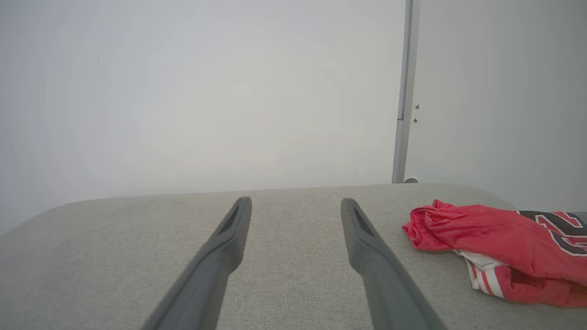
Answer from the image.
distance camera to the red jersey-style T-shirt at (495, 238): 239 millimeters
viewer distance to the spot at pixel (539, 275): 202 millimeters
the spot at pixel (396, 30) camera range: 516 millimeters
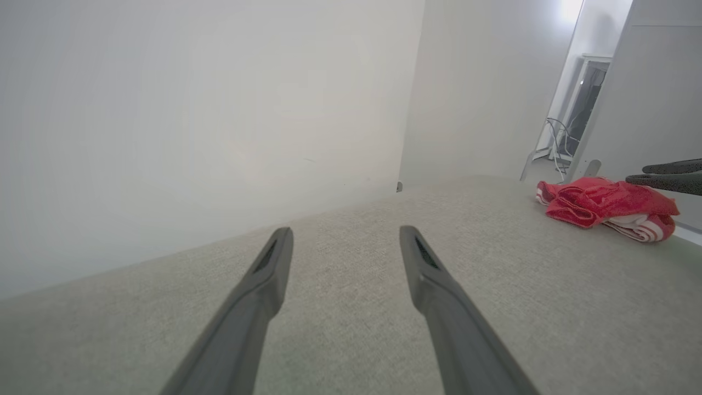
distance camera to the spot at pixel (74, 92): 287 millimeters
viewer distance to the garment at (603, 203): 327 millimeters
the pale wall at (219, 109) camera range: 384 millimeters
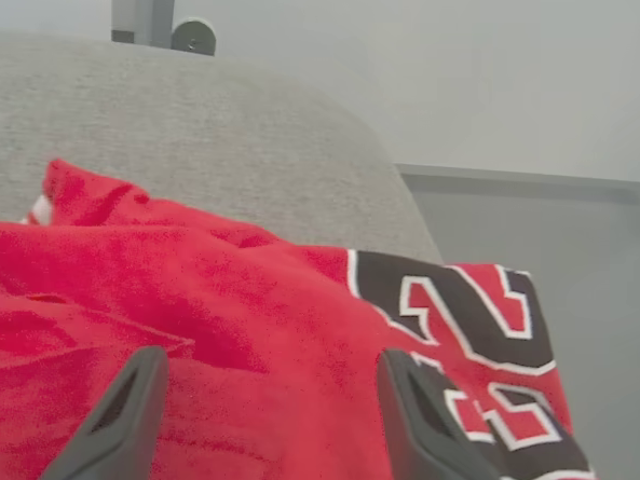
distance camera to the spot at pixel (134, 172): 245 millimeters
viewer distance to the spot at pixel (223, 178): 266 millimeters
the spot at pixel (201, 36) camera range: 552 millimeters
